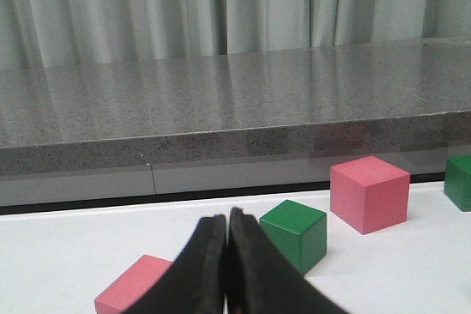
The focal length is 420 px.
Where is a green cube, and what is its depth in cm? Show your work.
Position in the image: (296, 233)
Endpoints: (278, 204), (324, 255)
Apparent size = √((324 − 278)² + (255 − 204)²) = 69 px
Real size ≈ 6.6 cm
Distance from the camera = focal length × real size / apparent size = 420 × 6.6 / 69 = 40.2 cm
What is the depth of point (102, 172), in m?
0.544
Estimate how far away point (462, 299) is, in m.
0.357
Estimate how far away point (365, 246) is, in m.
0.435
